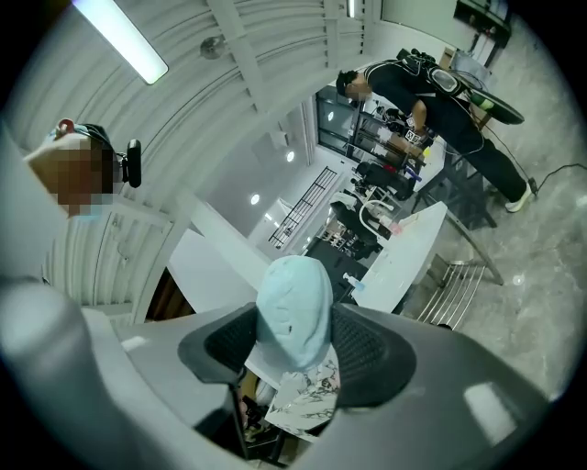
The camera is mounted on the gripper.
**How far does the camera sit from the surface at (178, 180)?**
~1.3 metres

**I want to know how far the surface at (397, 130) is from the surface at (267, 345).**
~4.1 metres

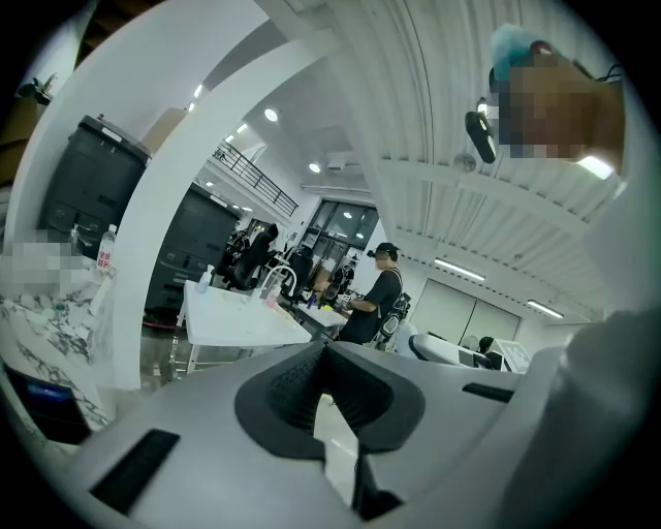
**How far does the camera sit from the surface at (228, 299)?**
~0.9 metres

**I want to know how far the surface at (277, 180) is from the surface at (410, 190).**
~6.0 metres

